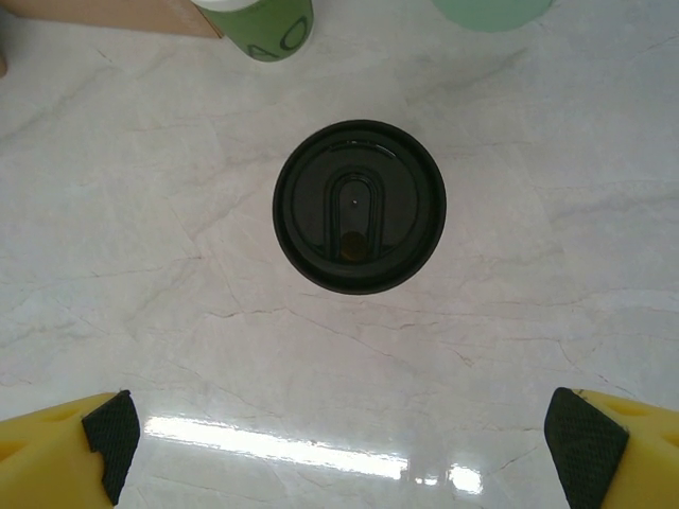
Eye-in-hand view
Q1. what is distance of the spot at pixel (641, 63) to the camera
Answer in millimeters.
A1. 294

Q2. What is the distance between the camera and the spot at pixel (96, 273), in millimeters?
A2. 357

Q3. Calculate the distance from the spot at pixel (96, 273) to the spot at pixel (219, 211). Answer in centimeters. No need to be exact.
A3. 12

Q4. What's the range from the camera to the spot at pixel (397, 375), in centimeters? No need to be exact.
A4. 32

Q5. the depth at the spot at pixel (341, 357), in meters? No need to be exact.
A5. 0.32

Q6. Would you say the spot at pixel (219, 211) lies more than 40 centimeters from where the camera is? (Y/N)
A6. N.

